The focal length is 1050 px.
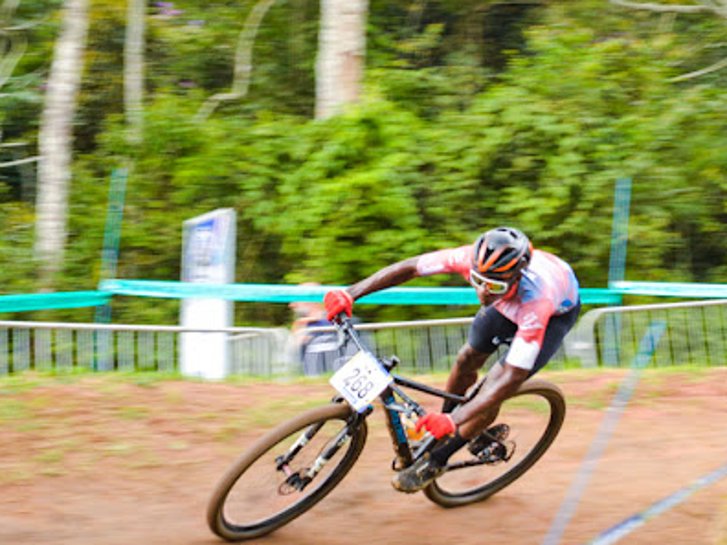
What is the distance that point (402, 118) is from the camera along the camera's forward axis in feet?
39.4

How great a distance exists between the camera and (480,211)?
39.1 feet

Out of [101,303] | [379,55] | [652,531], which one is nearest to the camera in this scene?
[652,531]

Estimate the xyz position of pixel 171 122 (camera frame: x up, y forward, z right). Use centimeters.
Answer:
(183, 1294, -233)

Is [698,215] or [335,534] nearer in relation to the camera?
[335,534]

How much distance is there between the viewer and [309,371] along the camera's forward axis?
33.1 ft

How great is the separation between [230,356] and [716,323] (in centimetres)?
490

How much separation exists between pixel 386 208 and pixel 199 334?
2541 millimetres

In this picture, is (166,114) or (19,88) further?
(19,88)

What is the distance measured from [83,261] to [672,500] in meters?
8.32

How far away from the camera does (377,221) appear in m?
11.6

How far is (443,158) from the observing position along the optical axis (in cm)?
1187

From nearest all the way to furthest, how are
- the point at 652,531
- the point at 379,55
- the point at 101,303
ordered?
the point at 652,531
the point at 101,303
the point at 379,55

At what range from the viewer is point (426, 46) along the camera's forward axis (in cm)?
1492

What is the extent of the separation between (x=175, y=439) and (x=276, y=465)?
90.5 inches

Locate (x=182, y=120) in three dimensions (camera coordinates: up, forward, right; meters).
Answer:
(1.87, 13.02, -2.21)

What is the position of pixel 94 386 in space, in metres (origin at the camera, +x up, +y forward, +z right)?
(-0.95, 8.88, -2.25)

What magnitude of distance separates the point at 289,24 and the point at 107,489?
32.7 ft

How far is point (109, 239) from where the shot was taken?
12300 mm

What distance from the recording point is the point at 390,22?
631 inches

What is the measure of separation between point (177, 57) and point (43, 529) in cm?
1096

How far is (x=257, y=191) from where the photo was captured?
12231 millimetres

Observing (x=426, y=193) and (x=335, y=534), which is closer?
(x=335, y=534)
